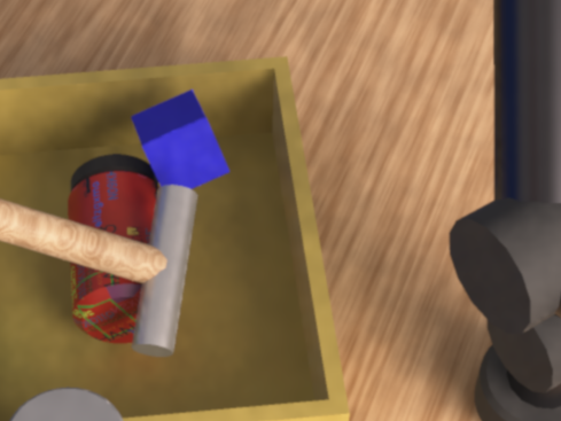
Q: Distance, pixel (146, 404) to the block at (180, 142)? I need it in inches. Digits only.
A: 7.0
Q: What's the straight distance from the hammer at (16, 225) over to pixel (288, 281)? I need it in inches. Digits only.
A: 8.9
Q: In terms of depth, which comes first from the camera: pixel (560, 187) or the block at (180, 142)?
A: pixel (560, 187)
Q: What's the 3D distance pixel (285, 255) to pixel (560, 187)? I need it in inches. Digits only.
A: 14.9
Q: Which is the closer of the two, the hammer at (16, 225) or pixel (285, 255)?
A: hammer at (16, 225)
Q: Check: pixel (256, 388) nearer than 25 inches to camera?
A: No.
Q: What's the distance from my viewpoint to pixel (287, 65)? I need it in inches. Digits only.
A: 41.7
